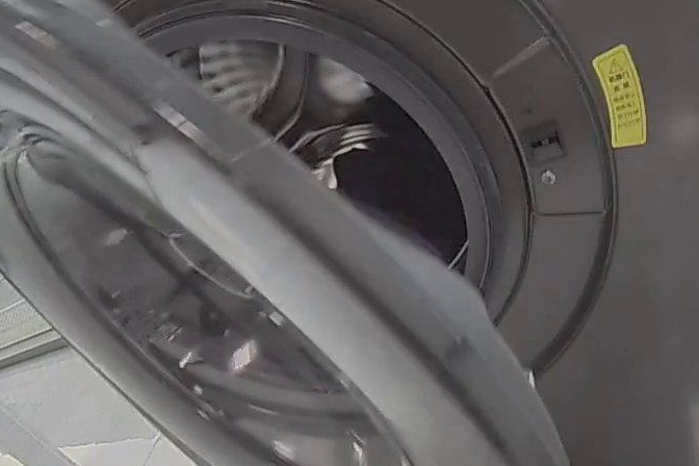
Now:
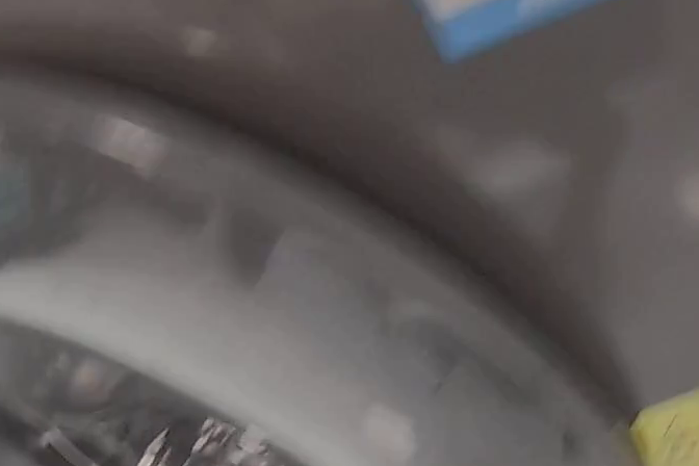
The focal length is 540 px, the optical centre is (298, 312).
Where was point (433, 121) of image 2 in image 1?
out of view
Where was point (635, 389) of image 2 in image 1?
[590, 44]
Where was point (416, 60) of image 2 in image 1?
out of view
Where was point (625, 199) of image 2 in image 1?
out of view
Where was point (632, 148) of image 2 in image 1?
out of view
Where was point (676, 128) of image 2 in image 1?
out of view
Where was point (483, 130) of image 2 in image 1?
out of view
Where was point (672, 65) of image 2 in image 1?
out of view
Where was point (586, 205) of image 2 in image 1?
out of view
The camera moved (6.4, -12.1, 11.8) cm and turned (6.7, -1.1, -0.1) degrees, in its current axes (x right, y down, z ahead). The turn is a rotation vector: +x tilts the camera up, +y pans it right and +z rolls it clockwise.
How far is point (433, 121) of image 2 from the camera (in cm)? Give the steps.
Match in image 1: out of view, so can't triangulate
Depth by eye: about 9.4 cm
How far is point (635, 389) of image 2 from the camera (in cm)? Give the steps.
Match in image 1: (590, 44)
Lens distortion: too large to triangulate
Depth by eye: about 11.7 cm
